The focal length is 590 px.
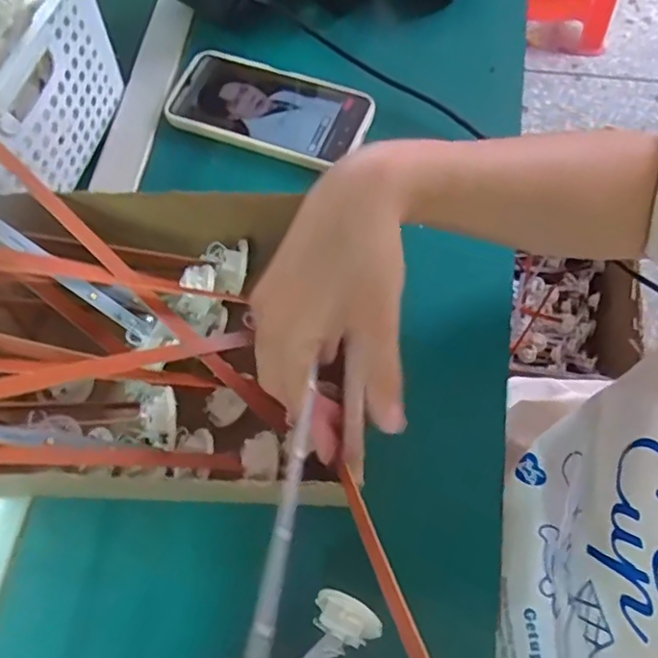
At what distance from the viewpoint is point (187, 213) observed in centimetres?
37.8

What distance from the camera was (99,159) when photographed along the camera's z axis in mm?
497

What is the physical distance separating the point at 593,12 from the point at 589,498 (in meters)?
1.420

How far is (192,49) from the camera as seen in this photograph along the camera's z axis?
532 millimetres

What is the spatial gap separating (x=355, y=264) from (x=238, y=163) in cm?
26.6

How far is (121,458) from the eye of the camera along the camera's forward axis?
0.331m

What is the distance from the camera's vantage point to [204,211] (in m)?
0.375

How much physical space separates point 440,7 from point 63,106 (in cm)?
33.8

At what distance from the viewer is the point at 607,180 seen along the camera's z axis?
0.984 ft

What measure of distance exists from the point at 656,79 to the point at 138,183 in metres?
1.410

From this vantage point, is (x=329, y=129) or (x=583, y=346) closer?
(x=329, y=129)

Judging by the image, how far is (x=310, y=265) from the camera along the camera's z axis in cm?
26.1

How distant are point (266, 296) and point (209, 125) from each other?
269 millimetres

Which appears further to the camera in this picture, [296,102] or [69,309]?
[296,102]

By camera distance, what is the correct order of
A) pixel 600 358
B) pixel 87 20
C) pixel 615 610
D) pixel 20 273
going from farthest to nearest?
pixel 600 358 > pixel 87 20 > pixel 20 273 > pixel 615 610

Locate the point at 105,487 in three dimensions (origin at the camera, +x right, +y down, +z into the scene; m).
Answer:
(-0.124, 0.088, 0.326)

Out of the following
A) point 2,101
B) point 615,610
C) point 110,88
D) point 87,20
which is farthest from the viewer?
point 110,88

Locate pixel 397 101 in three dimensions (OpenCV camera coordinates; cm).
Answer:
(5.7, -18.8, 48.4)

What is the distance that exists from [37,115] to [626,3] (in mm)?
1621

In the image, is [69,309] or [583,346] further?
[583,346]

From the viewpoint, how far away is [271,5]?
49.2 cm

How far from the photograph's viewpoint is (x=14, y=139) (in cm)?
40.5

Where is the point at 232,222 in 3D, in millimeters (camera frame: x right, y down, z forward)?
(-63, -69, 384)
